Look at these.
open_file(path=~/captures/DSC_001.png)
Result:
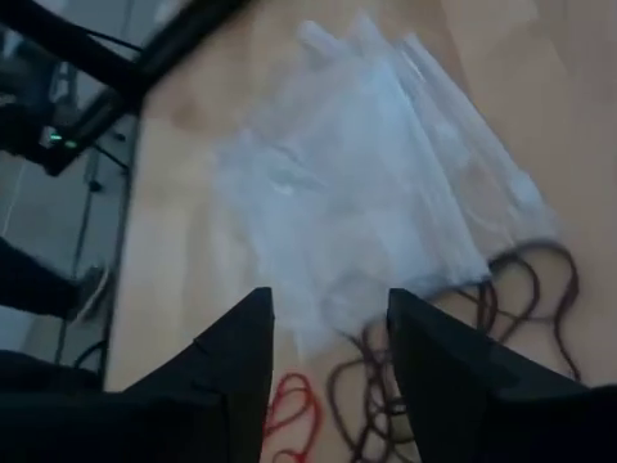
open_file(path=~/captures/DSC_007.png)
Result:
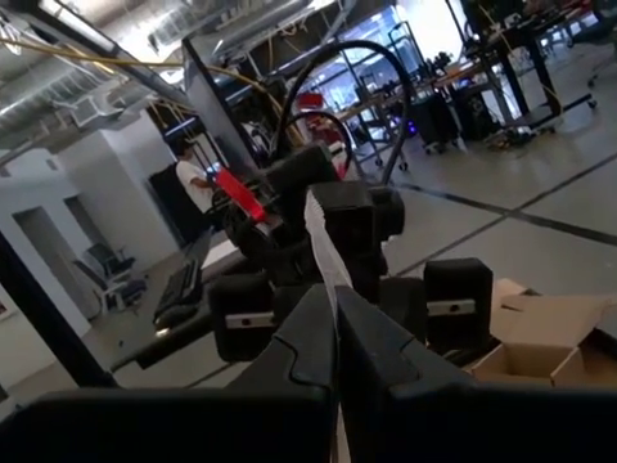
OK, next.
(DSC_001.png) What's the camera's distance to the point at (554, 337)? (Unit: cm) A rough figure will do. 18 cm.
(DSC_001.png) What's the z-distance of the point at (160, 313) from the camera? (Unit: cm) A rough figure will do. 36 cm.
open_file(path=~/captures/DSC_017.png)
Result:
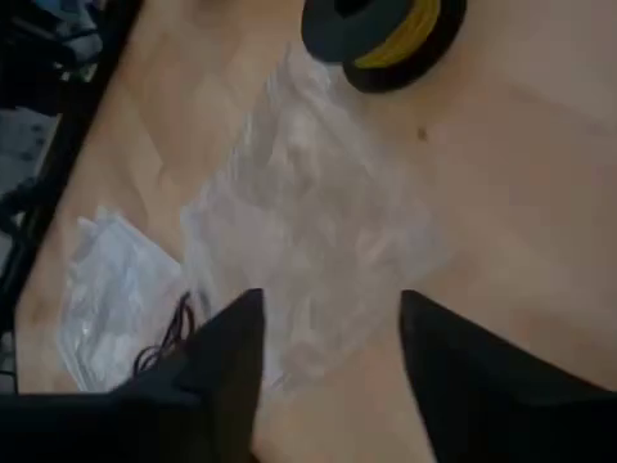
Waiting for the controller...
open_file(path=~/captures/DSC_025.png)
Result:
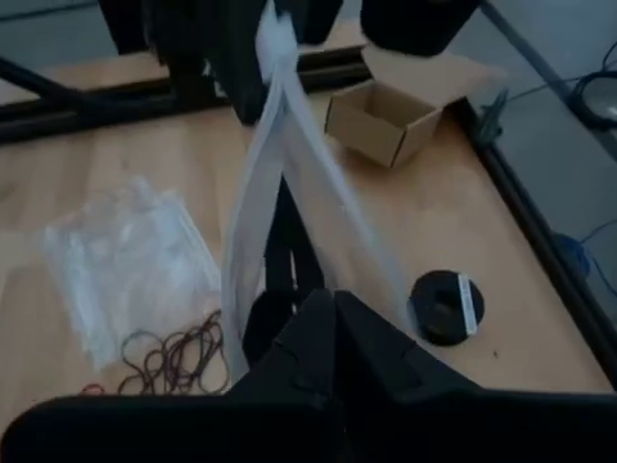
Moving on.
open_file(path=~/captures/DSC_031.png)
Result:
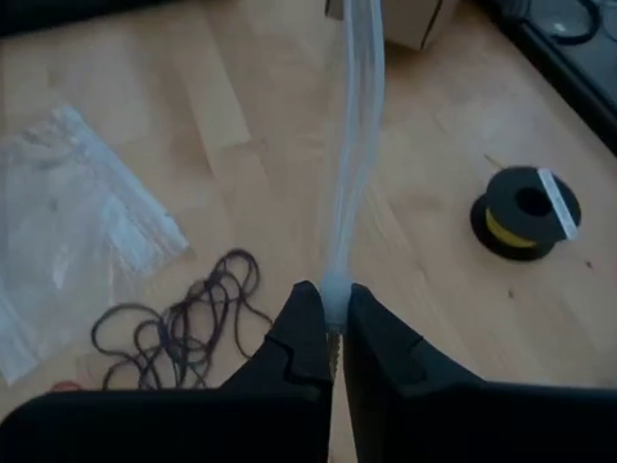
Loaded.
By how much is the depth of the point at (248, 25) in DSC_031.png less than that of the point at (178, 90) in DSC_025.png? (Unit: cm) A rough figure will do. 15 cm.
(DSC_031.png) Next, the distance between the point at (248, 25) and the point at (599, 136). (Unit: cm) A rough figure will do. 37 cm.
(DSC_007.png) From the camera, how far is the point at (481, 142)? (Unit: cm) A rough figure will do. 467 cm.
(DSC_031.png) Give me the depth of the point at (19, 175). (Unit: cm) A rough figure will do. 35 cm.
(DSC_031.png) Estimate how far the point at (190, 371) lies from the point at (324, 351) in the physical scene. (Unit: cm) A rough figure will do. 24 cm.
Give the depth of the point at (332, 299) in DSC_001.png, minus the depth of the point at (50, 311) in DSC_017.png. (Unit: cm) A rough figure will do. -24 cm.
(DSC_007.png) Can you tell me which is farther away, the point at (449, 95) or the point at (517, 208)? The point at (449, 95).
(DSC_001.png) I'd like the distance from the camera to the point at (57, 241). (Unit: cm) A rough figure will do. 237 cm.
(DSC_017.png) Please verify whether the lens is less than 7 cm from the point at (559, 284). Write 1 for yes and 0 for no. 0
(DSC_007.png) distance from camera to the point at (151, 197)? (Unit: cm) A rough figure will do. 513 cm.
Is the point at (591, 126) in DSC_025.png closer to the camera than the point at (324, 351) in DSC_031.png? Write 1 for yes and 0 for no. 0
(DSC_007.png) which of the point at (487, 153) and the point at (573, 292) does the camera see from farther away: The point at (487, 153).
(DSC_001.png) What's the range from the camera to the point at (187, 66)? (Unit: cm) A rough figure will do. 49 cm.
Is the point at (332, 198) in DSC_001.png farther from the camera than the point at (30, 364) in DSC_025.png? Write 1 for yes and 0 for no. 0
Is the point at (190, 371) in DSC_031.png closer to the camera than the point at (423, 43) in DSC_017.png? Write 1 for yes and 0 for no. 0
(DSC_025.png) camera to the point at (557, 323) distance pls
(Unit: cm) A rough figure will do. 43 cm.
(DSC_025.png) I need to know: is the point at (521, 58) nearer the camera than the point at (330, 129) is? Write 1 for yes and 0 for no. 0
